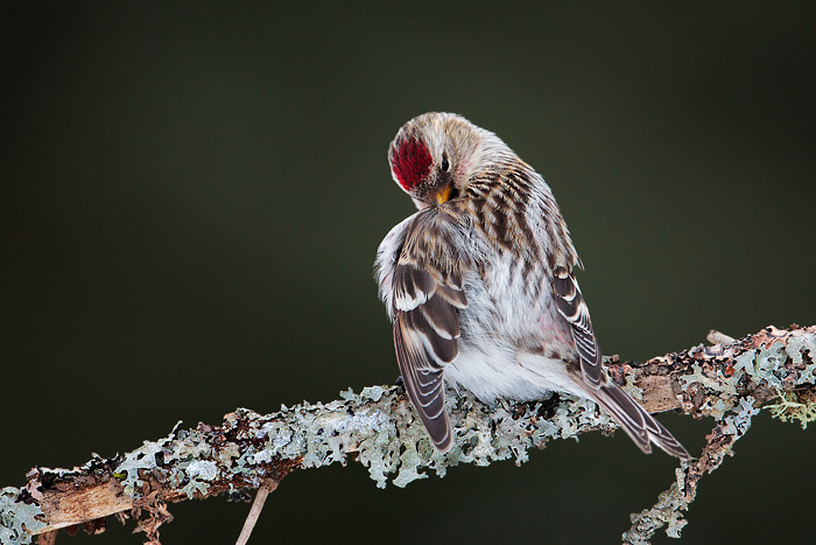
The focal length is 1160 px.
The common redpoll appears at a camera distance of 31.8cm.
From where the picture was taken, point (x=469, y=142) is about 40.4cm away.
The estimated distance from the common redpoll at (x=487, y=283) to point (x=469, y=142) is 9.8cm.
